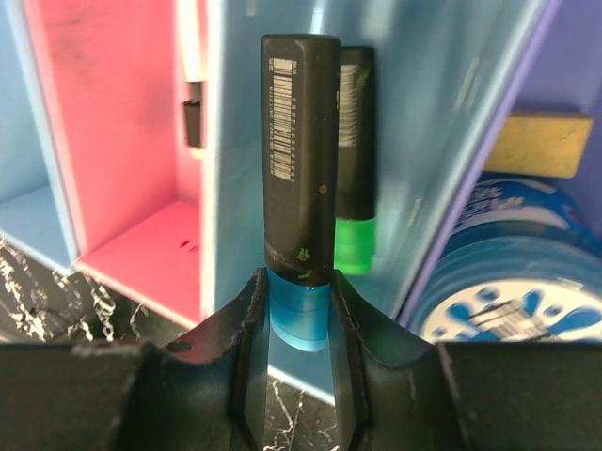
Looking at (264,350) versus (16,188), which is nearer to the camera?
(264,350)

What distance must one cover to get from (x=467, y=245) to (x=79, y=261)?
175mm

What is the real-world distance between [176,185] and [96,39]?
0.313ft

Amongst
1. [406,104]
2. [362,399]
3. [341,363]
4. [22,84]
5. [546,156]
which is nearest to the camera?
[362,399]

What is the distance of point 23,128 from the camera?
0.669 feet

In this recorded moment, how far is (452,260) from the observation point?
0.380 ft

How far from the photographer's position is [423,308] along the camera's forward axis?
0.384 feet

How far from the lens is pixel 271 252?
128 mm

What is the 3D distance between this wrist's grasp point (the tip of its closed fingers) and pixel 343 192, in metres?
0.046

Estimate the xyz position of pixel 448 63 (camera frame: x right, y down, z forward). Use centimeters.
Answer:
(5.7, -6.6, 14.4)

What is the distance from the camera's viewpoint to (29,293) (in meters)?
0.400

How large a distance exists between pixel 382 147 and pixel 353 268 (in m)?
0.062

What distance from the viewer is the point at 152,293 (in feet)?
0.564

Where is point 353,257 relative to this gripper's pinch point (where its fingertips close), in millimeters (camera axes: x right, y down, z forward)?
(26, -5, 36)

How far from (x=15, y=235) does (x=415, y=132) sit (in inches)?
8.20

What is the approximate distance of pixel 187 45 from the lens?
174 mm

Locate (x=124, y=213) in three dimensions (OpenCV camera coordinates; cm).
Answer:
(-9.6, -0.8, 19.5)

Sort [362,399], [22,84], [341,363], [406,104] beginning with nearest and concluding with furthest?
[362,399], [341,363], [406,104], [22,84]

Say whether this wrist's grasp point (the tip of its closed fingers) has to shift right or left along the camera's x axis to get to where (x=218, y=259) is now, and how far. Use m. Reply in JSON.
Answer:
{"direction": "left", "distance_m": 0.033}

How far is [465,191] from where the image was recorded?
0.094 metres

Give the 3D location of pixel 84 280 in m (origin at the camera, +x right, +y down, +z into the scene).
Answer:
(-0.206, 0.048, 0.341)

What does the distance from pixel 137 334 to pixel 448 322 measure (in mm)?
321

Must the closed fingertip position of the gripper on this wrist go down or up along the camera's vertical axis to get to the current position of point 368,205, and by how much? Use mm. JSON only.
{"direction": "up", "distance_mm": 31}

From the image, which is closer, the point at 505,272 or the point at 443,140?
the point at 505,272

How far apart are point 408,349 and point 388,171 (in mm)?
114

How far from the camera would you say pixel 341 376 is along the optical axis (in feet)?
0.326

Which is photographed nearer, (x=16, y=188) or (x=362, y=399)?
(x=362, y=399)
